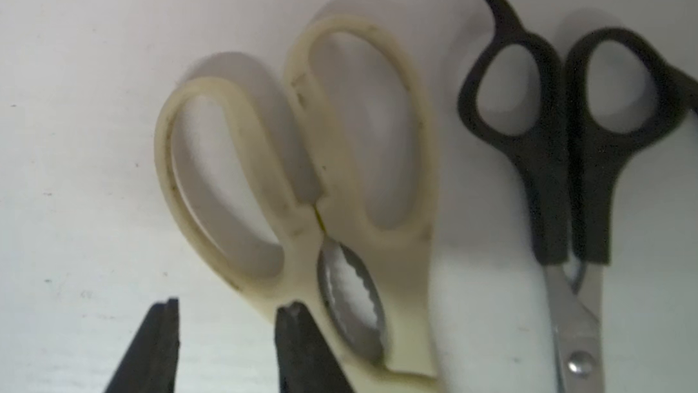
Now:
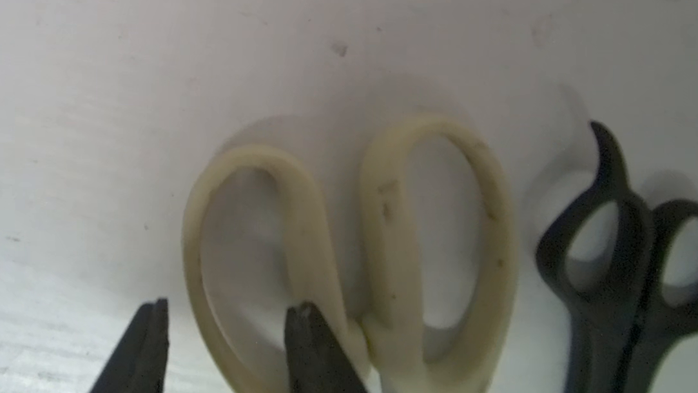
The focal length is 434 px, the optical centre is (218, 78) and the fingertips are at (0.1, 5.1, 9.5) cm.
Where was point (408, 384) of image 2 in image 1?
[357, 241]
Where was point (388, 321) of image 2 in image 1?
[325, 189]
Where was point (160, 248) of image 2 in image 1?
[149, 178]
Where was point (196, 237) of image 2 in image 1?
[165, 155]
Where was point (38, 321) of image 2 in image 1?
[75, 253]
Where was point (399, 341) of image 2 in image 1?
[339, 204]
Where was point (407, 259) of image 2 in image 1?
[329, 133]
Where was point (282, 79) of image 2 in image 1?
[213, 25]
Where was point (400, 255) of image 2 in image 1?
[321, 132]
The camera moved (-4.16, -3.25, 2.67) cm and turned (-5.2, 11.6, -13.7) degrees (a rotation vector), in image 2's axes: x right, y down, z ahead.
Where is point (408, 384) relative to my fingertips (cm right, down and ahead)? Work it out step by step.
In image 1: (357, 241)
Lens distortion: small
Corrected for the turn = (357, 241) rotated by (5.2, -11.6, 13.7) degrees = (228, 209)
Shift in x = 228 - 408 = -180 px
Pixels from centre = 228 - 218 = 10 px
Depth = (focal length * move right - pixels from centre * move ahead) / shift = (434 * (-4.16) - 10 * 2.67) / (-180) = (-1805.44 - 26.7) / (-180) = -1832.14 / (-180) = 10.2 cm
Right of the camera ≈ 4.5 cm
Down from the camera ≈ 6.7 cm
From the fingertips = (right, down, depth) - fingertips = (4.5, 6.7, 10.2) - (0.1, 5.1, 9.5) = (4.4, 1.6, 0.7) cm
Is that point where the fingertips would close? maybe
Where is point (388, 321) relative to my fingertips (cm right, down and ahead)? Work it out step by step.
In image 1: (325, 189)
Lens distortion: small
Corrected for the turn = (325, 189) rotated by (5.2, -11.6, 13.7) degrees = (211, 157)
Shift in x = 211 - 388 = -177 px
Pixels from centre = 211 - 218 = -7 px
Depth = (focal length * move right - pixels from centre * move ahead) / shift = (434 * (-4.16) - (-7) * 2.67) / (-177) = (-1805.44 - (-18.69)) / (-177) = -1786.75 / (-177) = 10.1 cm
Right of the camera ≈ 3.9 cm
Down from the camera ≈ 5.3 cm
From the fingertips = (right, down, depth) - fingertips = (3.9, 5.3, 10.1) - (0.1, 5.1, 9.5) = (3.8, 0.2, 0.6) cm
Is that point where the fingertips would close? maybe
